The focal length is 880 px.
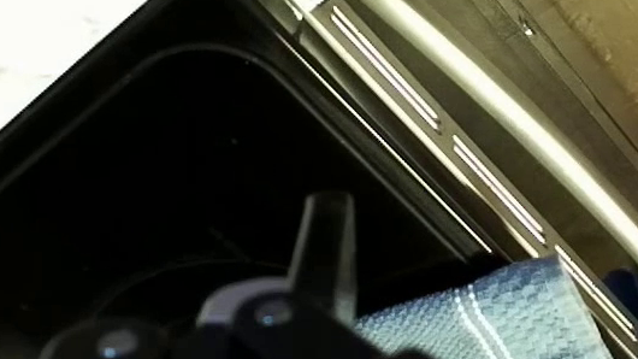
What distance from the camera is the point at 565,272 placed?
51.9 cm

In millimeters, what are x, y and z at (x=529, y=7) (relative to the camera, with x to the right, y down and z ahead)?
(357, -292, 1460)

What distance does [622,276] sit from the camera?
26.31 inches

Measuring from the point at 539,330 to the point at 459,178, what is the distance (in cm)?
10.4

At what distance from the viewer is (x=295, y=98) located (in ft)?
1.62

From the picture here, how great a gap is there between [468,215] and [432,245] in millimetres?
28

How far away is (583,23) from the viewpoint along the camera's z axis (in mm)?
1464

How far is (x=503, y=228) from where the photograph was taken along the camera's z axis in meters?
0.55

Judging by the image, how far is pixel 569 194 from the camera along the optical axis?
2.002 feet

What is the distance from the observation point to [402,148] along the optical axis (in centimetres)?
50.7

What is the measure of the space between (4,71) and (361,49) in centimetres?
19.9

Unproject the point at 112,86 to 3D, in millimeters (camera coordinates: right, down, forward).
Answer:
(-113, -52, 508)

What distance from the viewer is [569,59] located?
1498 mm

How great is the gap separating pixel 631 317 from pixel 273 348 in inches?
23.83

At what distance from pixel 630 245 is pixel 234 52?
30.4cm

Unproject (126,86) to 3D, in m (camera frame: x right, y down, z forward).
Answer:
(-0.105, -0.052, 0.507)

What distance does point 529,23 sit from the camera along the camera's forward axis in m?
1.47

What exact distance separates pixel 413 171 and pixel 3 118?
0.23 meters
